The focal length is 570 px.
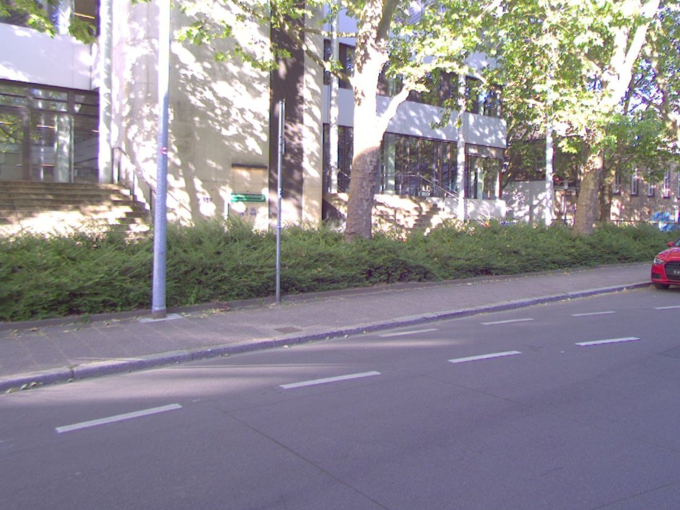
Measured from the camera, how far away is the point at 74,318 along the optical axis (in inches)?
299

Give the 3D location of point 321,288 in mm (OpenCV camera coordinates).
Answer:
(-319, 561, 10165)

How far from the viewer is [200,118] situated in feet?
55.6

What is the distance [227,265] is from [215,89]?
9397 mm

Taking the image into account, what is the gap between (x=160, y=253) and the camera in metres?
9.17

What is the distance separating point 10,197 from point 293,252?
316 inches

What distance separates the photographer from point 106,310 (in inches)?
312

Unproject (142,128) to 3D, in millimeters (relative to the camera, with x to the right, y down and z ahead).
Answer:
(-5737, -3547, 16489)

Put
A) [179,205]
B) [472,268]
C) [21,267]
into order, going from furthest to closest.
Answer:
[179,205] > [472,268] > [21,267]

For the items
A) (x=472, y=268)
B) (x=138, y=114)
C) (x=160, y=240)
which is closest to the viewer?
(x=160, y=240)

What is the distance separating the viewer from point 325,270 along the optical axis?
10208 mm

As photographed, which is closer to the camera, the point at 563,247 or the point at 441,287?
the point at 441,287

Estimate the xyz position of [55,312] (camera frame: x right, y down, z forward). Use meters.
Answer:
(-3.68, 0.71, 7.55)

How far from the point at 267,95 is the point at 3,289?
1229cm

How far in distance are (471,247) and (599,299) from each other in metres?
3.13

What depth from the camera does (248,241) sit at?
33.9 feet

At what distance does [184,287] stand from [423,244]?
6.18 m

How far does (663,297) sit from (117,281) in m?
9.94

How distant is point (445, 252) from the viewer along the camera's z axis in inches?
499

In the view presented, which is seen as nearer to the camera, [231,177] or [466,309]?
[466,309]

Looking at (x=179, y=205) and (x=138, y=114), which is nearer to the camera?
(x=179, y=205)

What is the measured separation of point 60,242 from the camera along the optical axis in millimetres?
8668

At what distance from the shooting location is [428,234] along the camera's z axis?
14.1 meters
